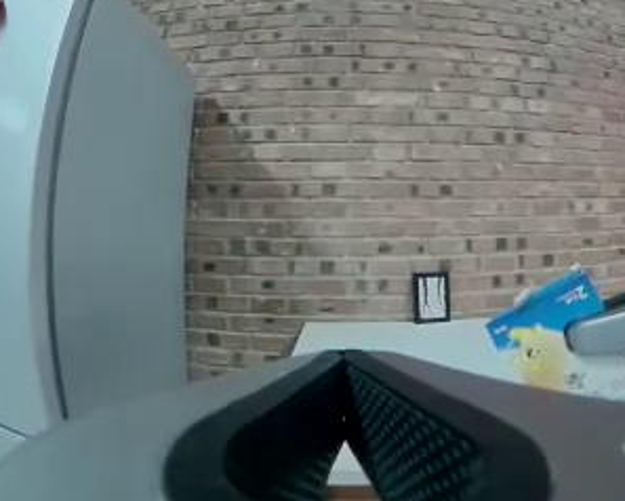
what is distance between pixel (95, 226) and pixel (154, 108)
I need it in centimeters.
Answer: 33.1 centimeters
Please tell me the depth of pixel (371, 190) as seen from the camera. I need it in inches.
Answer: 36.5 inches
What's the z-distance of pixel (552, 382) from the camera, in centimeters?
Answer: 20.3 centimeters
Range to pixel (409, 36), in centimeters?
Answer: 87.7 centimeters
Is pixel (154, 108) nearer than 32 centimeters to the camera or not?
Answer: no
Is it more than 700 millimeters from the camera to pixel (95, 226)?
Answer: no
